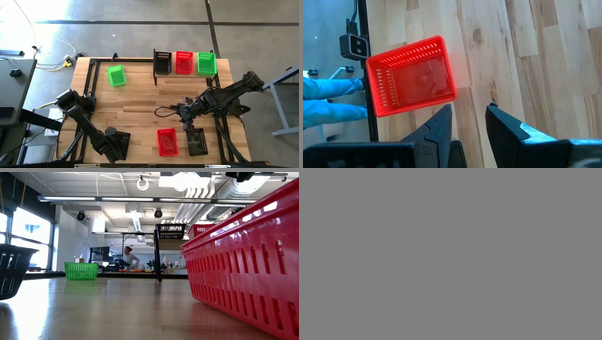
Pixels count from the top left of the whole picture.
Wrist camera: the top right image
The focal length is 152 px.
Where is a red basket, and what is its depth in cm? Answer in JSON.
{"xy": [411, 77], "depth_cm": 32.8}
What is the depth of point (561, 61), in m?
0.28
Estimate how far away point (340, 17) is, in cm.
134.5
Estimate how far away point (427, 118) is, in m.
0.32
